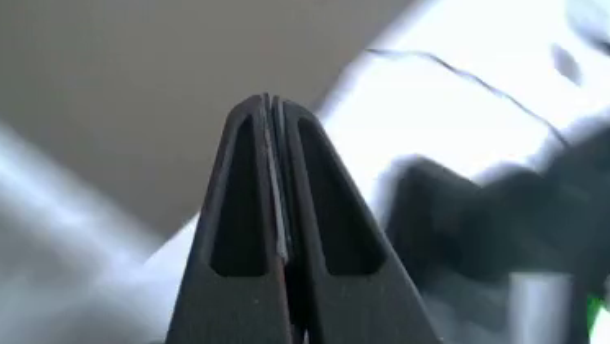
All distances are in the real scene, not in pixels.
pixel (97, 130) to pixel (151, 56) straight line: 6.0 inches
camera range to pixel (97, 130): 22.7 inches
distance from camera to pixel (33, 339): 26.1 inches
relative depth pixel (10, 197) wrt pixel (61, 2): 10.6 inches
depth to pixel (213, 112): 20.7 inches
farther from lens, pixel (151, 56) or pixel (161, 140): Pixel (161, 140)
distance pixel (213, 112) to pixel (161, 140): 3.4 inches
